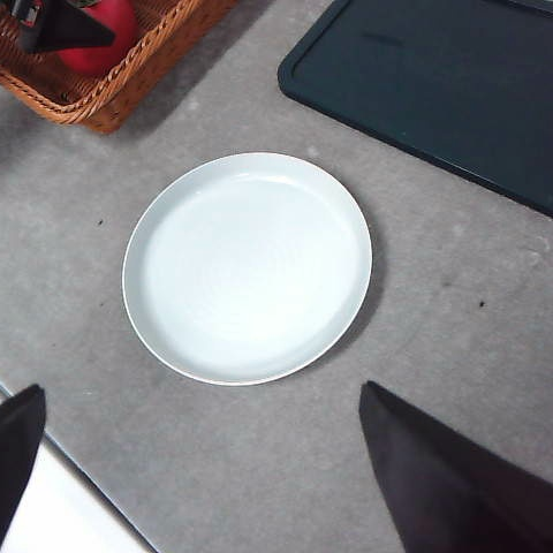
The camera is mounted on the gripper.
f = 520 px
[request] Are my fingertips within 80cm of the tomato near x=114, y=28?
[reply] yep
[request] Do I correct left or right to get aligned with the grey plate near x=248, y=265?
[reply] right
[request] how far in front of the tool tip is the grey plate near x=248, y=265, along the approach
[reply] ~26.5cm
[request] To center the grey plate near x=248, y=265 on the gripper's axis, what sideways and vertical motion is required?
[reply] right by 3.4cm, down by 6.3cm
